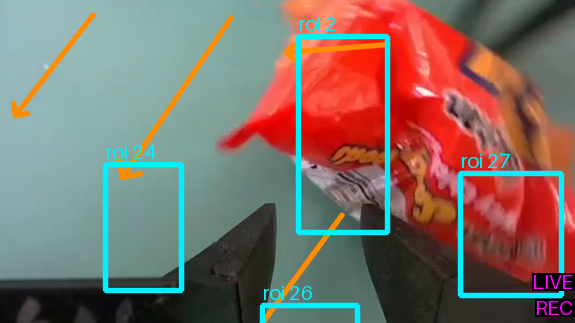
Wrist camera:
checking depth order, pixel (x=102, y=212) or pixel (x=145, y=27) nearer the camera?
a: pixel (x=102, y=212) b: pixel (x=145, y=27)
a

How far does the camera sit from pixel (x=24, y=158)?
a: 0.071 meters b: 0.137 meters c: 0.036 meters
b

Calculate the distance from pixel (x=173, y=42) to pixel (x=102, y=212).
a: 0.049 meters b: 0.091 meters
b

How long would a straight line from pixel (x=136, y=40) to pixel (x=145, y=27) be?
0.009 meters

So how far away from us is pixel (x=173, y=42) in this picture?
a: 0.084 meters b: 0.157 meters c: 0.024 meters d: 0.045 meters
b

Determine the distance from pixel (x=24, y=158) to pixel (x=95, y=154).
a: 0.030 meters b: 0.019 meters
a

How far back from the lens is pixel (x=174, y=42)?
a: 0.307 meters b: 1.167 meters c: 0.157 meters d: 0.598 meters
c

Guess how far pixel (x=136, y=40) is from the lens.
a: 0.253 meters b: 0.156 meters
b

